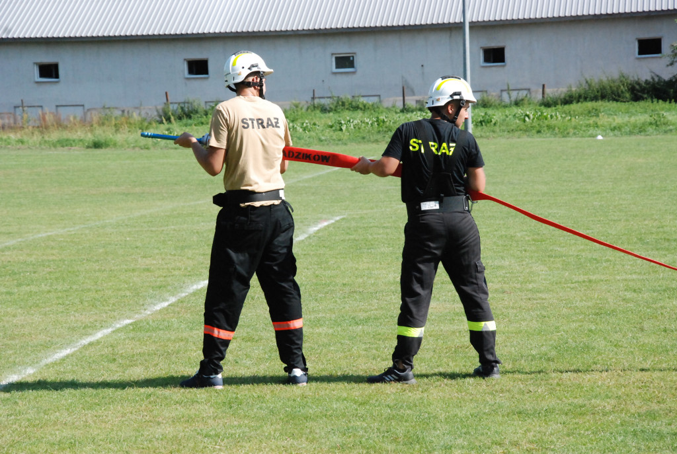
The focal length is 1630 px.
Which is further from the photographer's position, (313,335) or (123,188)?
(123,188)

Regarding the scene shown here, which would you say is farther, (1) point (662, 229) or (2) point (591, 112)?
(2) point (591, 112)

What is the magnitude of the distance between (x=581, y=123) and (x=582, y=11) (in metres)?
19.3

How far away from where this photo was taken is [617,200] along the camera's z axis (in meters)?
30.6

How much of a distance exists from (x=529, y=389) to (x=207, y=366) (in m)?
2.19

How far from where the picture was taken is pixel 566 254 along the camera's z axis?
21016 mm

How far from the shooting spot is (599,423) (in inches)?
368

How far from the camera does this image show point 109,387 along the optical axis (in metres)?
11.3

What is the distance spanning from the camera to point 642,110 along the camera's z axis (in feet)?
223

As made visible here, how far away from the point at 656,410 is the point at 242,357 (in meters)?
4.04

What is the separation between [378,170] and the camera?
36.4ft

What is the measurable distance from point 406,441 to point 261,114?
2975 mm

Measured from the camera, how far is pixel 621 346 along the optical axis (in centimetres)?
1276

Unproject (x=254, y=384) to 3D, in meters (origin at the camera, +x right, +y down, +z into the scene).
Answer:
(-0.58, 1.10, 11.35)

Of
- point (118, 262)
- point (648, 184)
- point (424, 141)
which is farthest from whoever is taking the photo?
point (648, 184)

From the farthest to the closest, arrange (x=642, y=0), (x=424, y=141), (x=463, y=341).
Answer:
1. (x=642, y=0)
2. (x=463, y=341)
3. (x=424, y=141)

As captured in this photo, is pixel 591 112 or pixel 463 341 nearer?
pixel 463 341

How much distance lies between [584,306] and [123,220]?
15169 millimetres

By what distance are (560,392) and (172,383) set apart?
2.76m

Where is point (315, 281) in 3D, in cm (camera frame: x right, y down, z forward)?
(-27, 61, 1853)

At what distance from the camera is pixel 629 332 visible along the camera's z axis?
13.6 m

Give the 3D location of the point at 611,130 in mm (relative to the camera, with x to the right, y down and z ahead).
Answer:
(9822, -3476, 58844)

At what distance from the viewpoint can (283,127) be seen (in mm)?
11453
